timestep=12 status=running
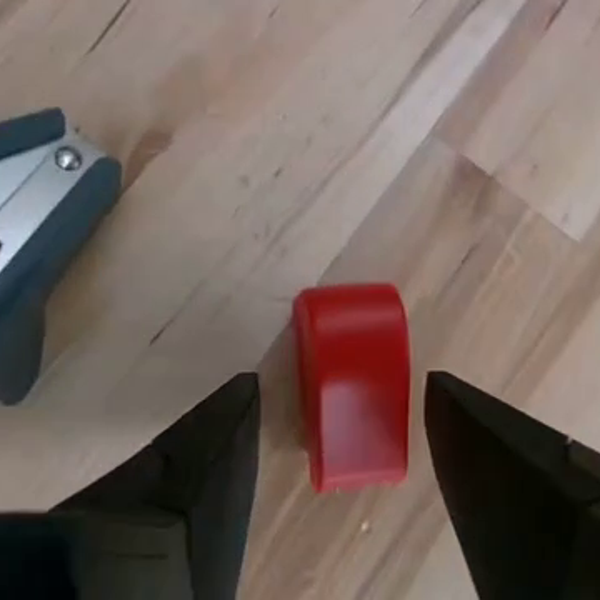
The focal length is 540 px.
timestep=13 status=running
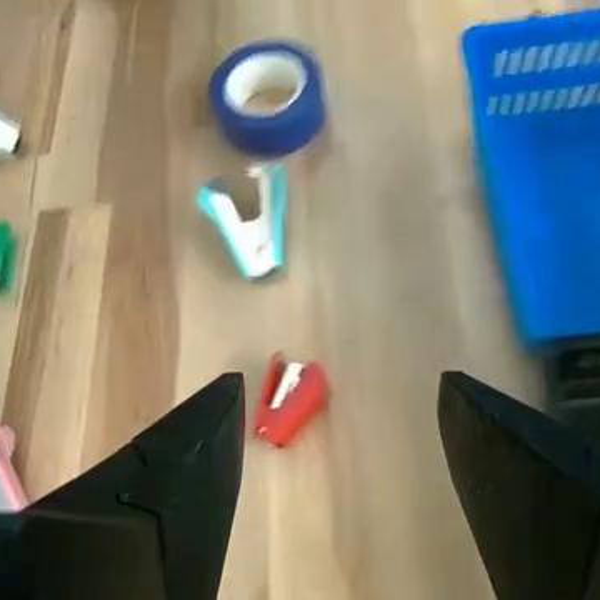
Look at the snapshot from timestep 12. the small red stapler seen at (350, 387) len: 3.8 cm
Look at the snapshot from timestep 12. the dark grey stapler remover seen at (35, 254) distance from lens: 9.8 cm
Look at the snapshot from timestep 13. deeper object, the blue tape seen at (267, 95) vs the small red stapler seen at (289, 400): the blue tape
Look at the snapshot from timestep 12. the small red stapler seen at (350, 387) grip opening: 2.0 cm
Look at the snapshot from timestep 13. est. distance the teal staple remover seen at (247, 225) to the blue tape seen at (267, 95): 8.6 cm
